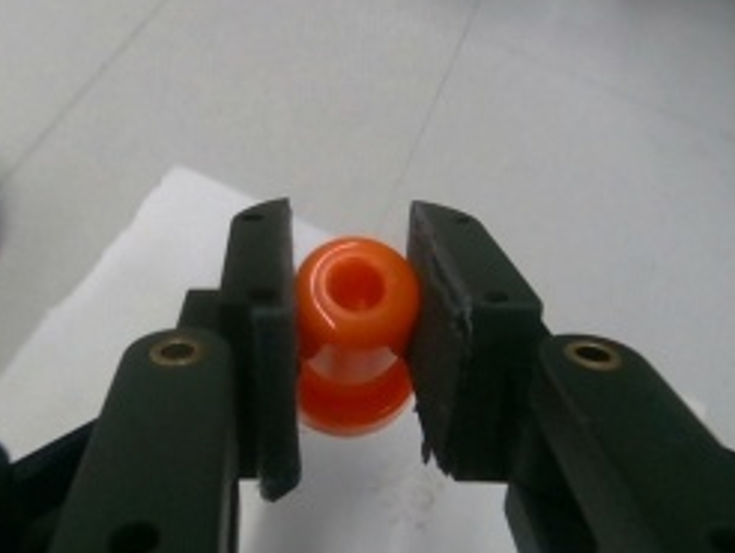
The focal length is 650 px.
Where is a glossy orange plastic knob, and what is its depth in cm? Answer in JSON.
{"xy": [354, 279], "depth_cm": 9.9}
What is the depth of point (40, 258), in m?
0.152
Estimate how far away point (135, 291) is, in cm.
15.1
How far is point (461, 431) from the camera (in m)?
0.082
